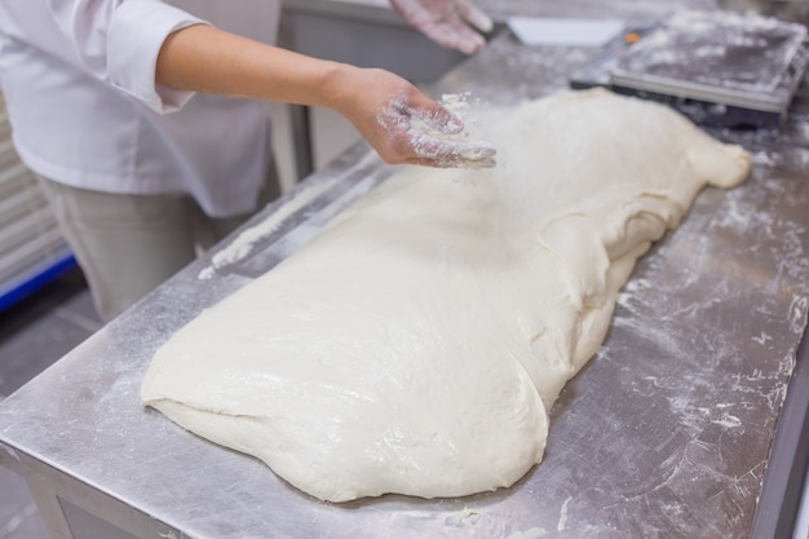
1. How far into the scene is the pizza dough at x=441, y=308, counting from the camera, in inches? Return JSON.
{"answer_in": 51.5}
